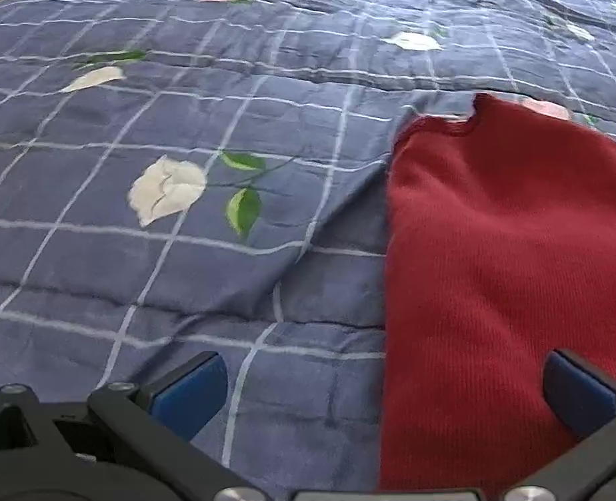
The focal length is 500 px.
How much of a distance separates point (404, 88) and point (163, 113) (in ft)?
0.611

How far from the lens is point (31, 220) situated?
0.811ft

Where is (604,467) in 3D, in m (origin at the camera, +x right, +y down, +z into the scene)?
(0.045, 0.035, 0.062)

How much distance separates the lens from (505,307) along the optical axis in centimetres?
17.4

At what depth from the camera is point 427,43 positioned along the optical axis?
43.5 centimetres

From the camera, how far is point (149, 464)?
0.237ft

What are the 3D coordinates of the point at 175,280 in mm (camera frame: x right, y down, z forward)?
(-63, 14, 228)

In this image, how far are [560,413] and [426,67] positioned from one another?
34.7 centimetres

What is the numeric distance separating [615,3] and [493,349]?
817mm

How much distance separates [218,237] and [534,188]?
160mm

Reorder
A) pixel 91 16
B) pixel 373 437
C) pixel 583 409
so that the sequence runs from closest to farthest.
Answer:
pixel 583 409 → pixel 373 437 → pixel 91 16

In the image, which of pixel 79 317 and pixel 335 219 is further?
pixel 335 219

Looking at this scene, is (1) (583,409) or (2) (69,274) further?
(2) (69,274)

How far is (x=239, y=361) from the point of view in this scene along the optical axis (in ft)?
0.670

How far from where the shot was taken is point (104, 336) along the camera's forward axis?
20.6cm

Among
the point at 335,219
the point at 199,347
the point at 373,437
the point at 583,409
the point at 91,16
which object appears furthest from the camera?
the point at 91,16

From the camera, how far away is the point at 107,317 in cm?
21.2

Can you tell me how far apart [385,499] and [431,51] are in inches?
17.08

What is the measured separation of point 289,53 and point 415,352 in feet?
1.031

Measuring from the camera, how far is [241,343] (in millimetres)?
210

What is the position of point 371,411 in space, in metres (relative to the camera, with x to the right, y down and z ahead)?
(0.024, 0.065, 0.191)

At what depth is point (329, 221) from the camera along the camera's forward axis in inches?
10.19

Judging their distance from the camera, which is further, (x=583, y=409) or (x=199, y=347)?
(x=199, y=347)
